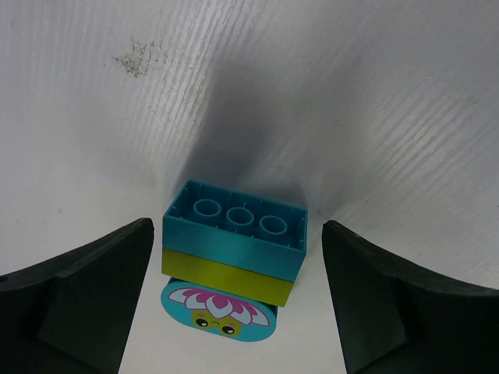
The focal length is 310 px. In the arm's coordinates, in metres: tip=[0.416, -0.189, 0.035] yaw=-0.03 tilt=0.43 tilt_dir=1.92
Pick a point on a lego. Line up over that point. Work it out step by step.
Lego: at (245, 231)
Going straight down, the gripper lands at: (235, 226)
Error right in the picture ≈ 0.009 m
Error up in the picture ≈ 0.011 m
Picture right, in the arm's axes = (cos(yaw), sin(yaw)) = (cos(-0.03), sin(-0.03)) = (1.000, -0.030)
Picture up, in the arm's axes = (-sin(yaw), cos(yaw)) = (0.030, 1.000)
Move = error right × picture right + error up × picture up = 0.009 × (1.000, -0.030) + 0.011 × (0.030, 1.000) = (0.009, 0.011) m
Goal = tip + move = (0.416, -0.189) + (0.009, 0.011) = (0.425, -0.178) m
Distance to move = √(0.009² + 0.011²) = 0.014 m
Lined up to begin with (within 0.02 m)? 0.014 < 0.02, so yes
